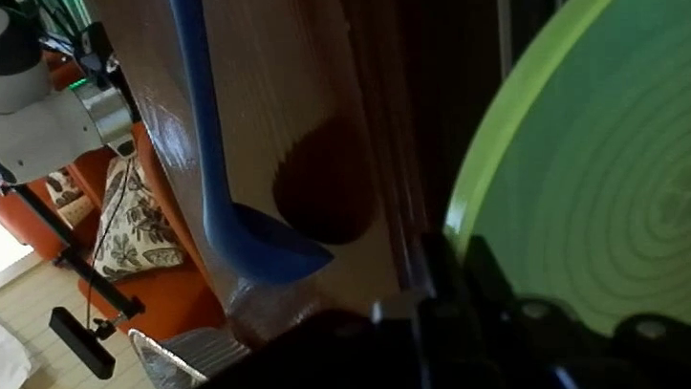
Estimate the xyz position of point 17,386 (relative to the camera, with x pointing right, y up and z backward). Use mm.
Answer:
(-957, -561, -2003)

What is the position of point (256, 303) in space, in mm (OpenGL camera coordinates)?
(-76, -92, -589)

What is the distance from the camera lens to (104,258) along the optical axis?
197.2 cm

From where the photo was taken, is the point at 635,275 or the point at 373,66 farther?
the point at 373,66

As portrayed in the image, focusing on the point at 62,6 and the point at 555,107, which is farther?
the point at 62,6

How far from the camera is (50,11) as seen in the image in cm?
131.0

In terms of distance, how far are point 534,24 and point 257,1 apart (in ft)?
0.433

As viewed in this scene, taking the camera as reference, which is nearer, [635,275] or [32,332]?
[635,275]

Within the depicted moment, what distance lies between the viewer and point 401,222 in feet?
1.223

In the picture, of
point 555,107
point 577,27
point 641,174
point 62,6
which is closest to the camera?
point 577,27

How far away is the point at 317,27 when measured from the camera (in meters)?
0.323

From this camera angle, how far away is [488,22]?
0.314 metres

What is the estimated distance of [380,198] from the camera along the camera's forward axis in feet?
1.196

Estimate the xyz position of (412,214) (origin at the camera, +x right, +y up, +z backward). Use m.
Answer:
(0.035, -0.011, -0.369)

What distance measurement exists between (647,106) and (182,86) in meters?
0.315

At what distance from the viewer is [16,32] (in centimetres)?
83.5

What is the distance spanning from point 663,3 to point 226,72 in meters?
0.276

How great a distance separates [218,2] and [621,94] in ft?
0.810

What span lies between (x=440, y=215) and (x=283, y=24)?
0.127 meters

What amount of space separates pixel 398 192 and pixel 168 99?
19.0 centimetres

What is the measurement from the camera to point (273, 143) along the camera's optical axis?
0.410 meters

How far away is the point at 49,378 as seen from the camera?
2047 millimetres

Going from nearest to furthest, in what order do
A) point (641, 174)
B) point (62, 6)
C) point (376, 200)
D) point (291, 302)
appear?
point (641, 174), point (376, 200), point (291, 302), point (62, 6)
